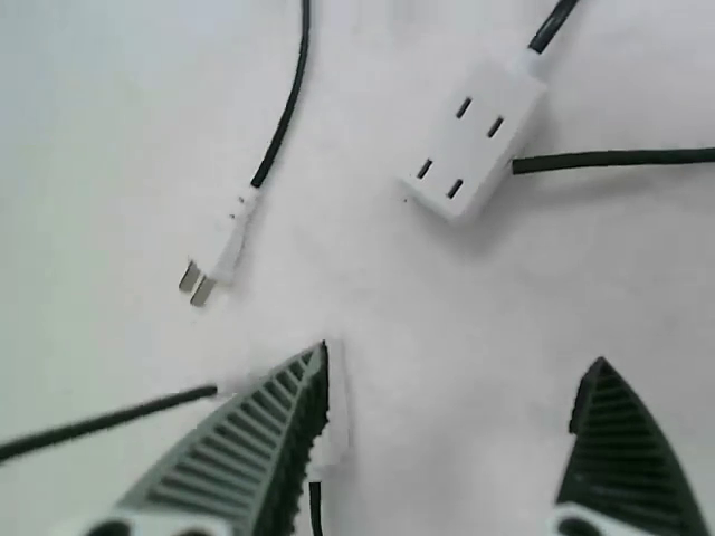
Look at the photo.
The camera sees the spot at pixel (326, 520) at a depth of 0.218 m.
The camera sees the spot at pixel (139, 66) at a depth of 0.227 m.
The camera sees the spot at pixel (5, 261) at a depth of 0.272 m.
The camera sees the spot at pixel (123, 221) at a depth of 0.240 m.
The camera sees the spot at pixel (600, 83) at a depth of 0.164 m.
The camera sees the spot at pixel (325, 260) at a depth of 0.204 m.
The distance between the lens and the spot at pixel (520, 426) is 0.184 m.
